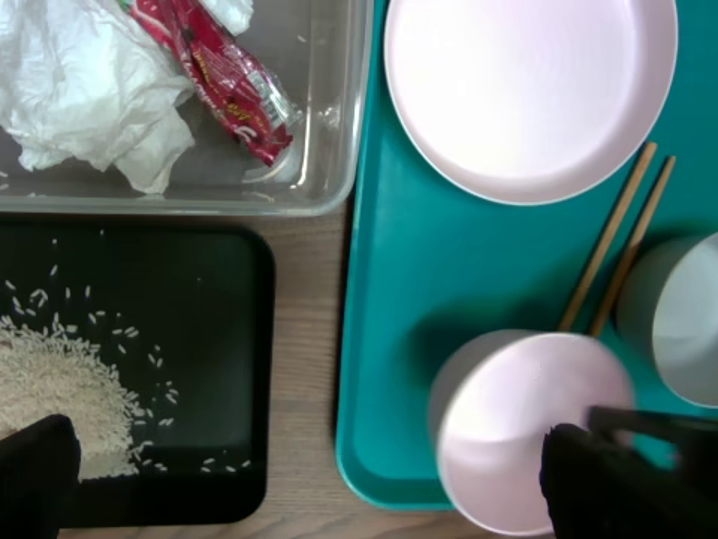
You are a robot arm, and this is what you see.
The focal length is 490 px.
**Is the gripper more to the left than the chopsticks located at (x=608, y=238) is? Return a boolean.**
True

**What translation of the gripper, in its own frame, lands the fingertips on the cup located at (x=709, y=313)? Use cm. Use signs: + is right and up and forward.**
(+29.1, -11.1, +23.3)

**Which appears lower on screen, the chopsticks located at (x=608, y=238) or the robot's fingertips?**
The robot's fingertips

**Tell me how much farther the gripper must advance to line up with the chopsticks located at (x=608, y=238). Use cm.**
24.2

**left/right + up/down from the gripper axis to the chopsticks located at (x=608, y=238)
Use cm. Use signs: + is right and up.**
(+20.6, -5.5)

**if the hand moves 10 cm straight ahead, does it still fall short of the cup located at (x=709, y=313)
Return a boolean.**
True

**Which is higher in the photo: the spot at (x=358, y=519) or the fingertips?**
The fingertips

